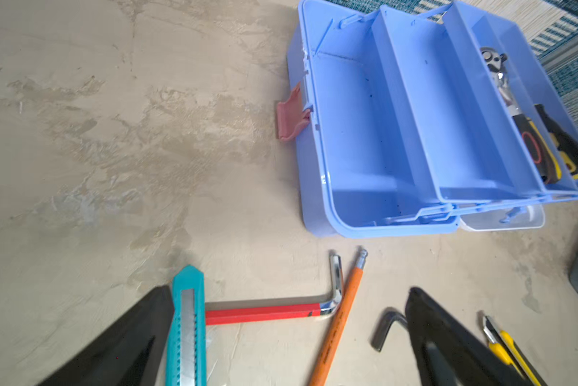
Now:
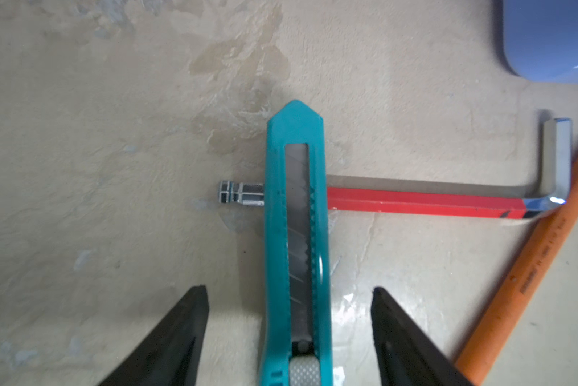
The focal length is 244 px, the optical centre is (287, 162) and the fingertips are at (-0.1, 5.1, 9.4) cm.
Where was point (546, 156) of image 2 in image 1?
[333, 275]
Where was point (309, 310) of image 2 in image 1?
out of view
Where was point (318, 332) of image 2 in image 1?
out of view
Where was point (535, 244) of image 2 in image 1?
[330, 330]
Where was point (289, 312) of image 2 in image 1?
out of view
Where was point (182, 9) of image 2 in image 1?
[130, 212]
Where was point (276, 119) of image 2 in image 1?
[177, 276]
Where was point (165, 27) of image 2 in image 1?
[119, 223]
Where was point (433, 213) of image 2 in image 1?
[271, 319]
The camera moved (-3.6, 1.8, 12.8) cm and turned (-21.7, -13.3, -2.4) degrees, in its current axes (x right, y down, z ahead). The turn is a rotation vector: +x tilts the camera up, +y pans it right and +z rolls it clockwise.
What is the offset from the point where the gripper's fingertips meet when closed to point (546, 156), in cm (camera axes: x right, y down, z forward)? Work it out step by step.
In image 1: (333, 275)
Lens distortion: small
Without the rotation = (333, 275) rotated by (21.7, 13.3, 2.4) degrees = (385, 182)
Disparity in x = 385 - 546 = -161 px
Pixels from centre = 385 - 287 = 98 px
Depth = (focal length · move right - pixels from centre · move ahead) / disparity = (244 · (-3.6) - 98 · 12.8) / (-161) = (-878.4 - 1254.4) / (-161) = -2132.8 / (-161) = 13.2 cm
Right of the camera = (x - centre x) · depth / focal length = (546 - 287) · 13.2 / 244 = 14.0 cm
Down from the camera = (y - centre y) · depth / focal length = (156 - 162) · 13.2 / 244 = -0.3 cm
Offset = (right, down, depth) - fingertips = (14.0, -0.3, 13.2) - (-0.1, 5.1, 9.4) = (14.1, -5.4, 3.8) cm
Is that point where the fingertips would close? no
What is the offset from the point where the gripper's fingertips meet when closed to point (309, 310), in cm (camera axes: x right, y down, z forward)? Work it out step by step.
In image 1: out of view, so can't triangulate
Depth ≈ 10.5 cm
Right of the camera ≈ 1.0 cm
Down from the camera ≈ 6.0 cm
Offset = (right, down, depth) - fingertips = (1.0, 6.0, 10.5) - (-0.1, 5.1, 9.4) = (1.1, 0.9, 1.1) cm
Is that point where the fingertips would close? maybe
